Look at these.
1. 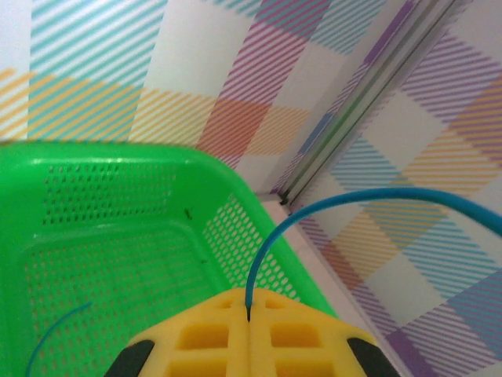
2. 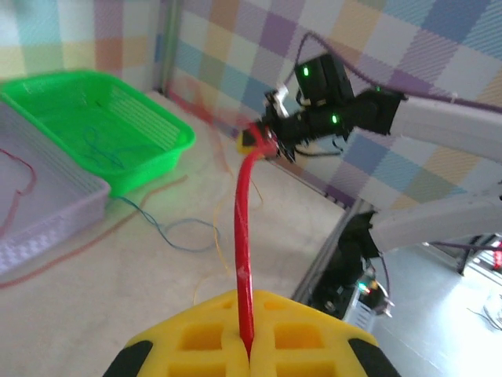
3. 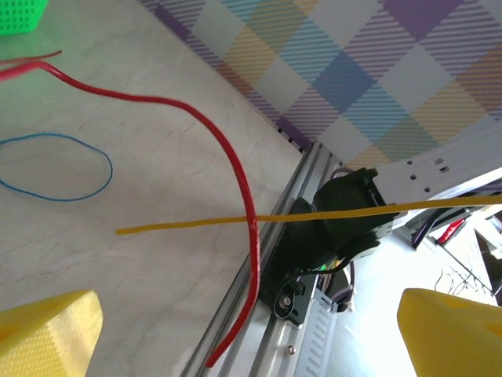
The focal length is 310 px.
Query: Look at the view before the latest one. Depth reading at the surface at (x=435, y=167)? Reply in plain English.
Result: In camera coordinates, the surface at (x=435, y=167) has a depth of 74.2 centimetres.
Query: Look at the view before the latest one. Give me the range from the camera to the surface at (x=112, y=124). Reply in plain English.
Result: The surface at (x=112, y=124) is at a depth of 79.2 centimetres.
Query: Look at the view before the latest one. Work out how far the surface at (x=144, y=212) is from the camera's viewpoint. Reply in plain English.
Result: Measured from the camera, the surface at (x=144, y=212) is 61.2 centimetres away.
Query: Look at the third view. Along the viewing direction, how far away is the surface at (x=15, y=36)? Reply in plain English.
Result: From where the picture was taken, the surface at (x=15, y=36) is about 36.3 centimetres away.
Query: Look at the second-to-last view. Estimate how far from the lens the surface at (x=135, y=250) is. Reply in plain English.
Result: Judging by eye, the surface at (x=135, y=250) is 54.2 centimetres from the camera.
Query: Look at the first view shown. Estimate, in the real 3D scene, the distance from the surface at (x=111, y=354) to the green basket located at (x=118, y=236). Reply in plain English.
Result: As the crow flies, the surface at (x=111, y=354) to the green basket located at (x=118, y=236) is 12.4 centimetres.
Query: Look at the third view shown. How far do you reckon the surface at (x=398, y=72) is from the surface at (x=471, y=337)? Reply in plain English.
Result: The surface at (x=398, y=72) and the surface at (x=471, y=337) sit about 58.5 centimetres from each other.
